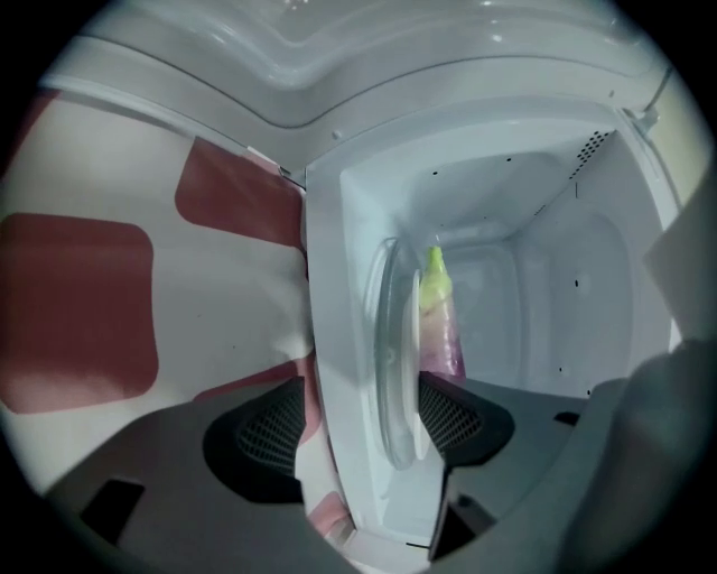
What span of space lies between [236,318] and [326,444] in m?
0.122

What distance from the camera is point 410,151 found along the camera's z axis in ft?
0.243

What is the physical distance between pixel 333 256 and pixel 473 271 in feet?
0.909

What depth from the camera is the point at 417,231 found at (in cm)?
21.5

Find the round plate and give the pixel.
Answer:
(397, 348)

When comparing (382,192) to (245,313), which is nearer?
(245,313)

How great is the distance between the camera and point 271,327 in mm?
91

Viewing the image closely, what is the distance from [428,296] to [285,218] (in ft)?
0.387

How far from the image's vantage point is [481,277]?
0.848ft

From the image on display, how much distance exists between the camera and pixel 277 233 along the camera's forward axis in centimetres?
9.9

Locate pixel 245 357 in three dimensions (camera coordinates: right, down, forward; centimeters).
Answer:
(-5.9, 3.5, 7.4)

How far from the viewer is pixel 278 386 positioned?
0.069 metres

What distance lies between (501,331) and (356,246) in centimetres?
30.5

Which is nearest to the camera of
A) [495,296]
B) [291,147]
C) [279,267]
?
[291,147]

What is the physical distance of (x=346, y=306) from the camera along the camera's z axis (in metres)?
0.084

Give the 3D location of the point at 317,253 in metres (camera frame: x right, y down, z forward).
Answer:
(-0.024, -0.020, 0.091)

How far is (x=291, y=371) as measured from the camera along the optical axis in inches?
3.87

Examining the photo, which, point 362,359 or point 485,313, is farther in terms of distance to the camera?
point 485,313
